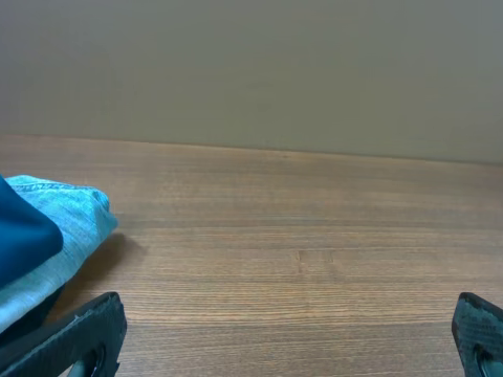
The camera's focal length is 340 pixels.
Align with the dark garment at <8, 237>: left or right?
Left, no doubt.
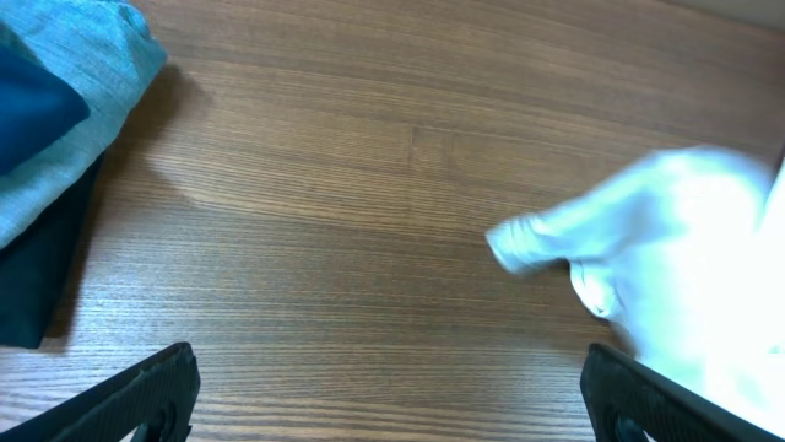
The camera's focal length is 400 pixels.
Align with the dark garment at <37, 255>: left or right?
Left, no doubt.
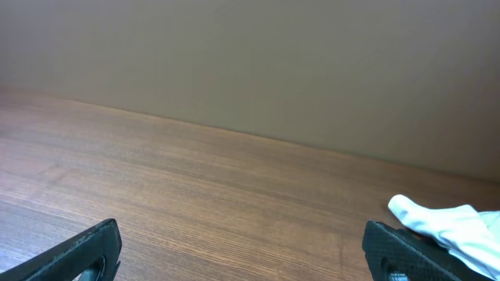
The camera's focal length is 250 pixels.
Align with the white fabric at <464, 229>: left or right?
Right, no doubt.
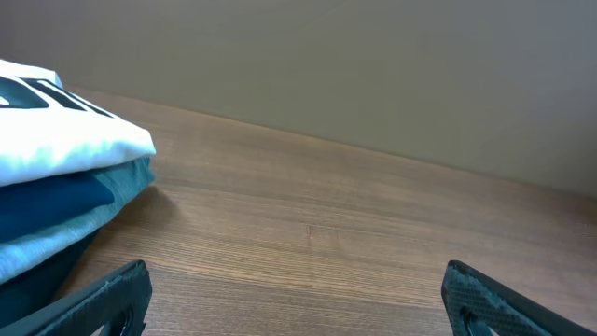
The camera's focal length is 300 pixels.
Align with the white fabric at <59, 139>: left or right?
Left, no doubt.
